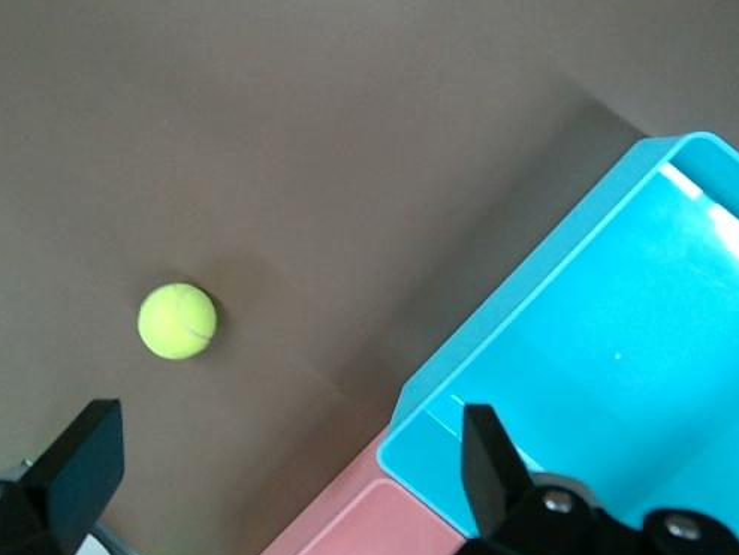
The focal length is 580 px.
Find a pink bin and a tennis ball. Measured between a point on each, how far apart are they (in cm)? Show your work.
Pink bin: pixel (362, 525), depth ≈ 54.3 cm
Tennis ball: pixel (177, 322), depth ≈ 49.3 cm
Offset across the image ≈ 25.9 cm
Depth offset = 54.3 - 49.3 = 5.0 cm
Distance = √(offset across the image² + depth offset²) = √(25.9² + 5.0²) = 26.4 cm
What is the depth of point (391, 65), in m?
0.465
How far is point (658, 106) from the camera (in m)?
0.434
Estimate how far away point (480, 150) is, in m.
0.465
